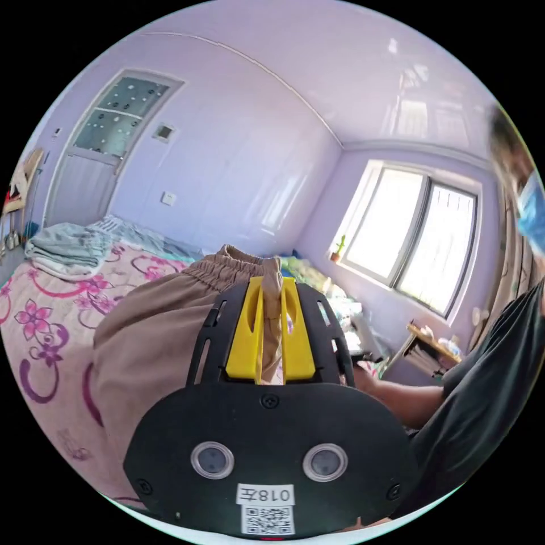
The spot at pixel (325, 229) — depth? It's roughly 83 in from the lens.
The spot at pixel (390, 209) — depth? It's roughly 60 in from the lens.
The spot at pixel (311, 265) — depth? It's roughly 79 in from the lens.
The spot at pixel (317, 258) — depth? It's roughly 82 in from the lens.
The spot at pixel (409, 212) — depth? It's roughly 53 in from the lens.
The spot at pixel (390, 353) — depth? It's roughly 44 in from the lens.
